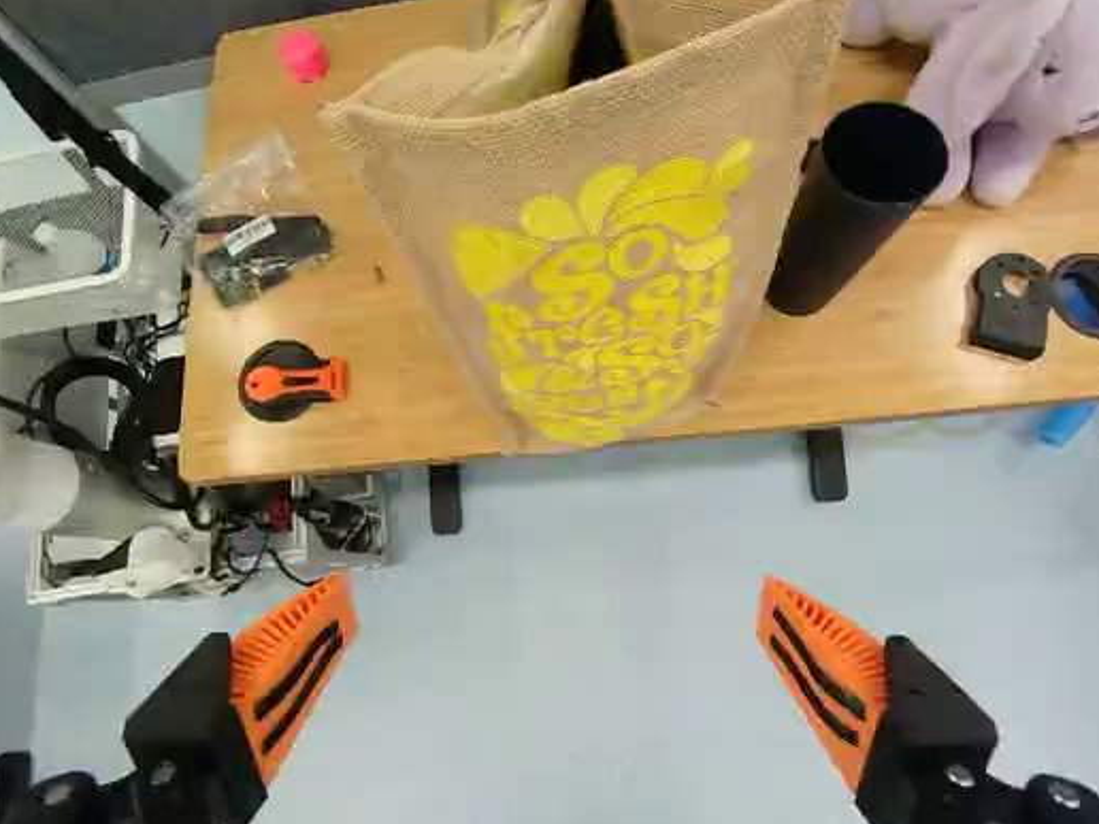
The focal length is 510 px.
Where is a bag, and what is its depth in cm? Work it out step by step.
Position in the image: (588, 228)
Endpoints: (355, 172), (783, 223)
Span in pixels = sqrt((783 - 355)^2 + (223 - 172)^2) = 431 px
Real span ≈ 22.1 cm
Distance = focal length * real span / span in pixels = 510 * 22.1 / 431 = 26.2 cm
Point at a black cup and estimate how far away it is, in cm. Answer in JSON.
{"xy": [878, 160], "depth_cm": 39.3}
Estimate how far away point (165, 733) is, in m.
0.105
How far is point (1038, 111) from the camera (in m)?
0.408
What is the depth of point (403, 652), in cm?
115.1
